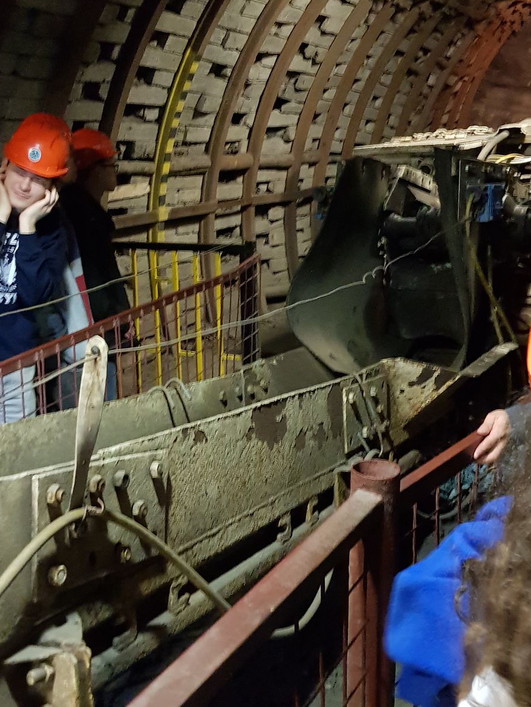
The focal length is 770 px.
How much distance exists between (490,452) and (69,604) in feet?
4.66

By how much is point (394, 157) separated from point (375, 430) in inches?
105

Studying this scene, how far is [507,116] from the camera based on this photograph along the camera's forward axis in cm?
1348

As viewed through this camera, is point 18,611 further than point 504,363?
No

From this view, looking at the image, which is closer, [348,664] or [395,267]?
[348,664]

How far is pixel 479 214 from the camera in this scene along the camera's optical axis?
18.1 feet

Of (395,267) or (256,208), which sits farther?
(256,208)

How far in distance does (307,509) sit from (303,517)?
6 centimetres

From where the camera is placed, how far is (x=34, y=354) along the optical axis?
3840 millimetres

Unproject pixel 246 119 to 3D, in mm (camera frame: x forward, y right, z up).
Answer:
(7869, -203, 2439)

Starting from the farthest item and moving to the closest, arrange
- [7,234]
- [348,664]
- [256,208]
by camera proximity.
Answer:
[256,208]
[7,234]
[348,664]

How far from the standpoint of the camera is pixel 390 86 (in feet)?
33.7

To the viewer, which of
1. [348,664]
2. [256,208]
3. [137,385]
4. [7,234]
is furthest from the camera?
[256,208]

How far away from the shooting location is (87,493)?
2.45m

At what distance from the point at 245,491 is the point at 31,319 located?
1.65m

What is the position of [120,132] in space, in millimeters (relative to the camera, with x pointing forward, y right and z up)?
(6145, -1190, 1810)

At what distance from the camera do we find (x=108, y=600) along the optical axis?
266 cm

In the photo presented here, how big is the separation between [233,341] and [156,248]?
1.31 metres

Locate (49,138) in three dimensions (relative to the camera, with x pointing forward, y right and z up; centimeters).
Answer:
(419, -121, 120)

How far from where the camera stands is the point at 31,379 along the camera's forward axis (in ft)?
13.2

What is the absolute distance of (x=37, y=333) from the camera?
13.9ft

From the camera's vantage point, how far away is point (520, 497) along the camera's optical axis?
1407 millimetres

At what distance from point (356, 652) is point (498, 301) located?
484 cm
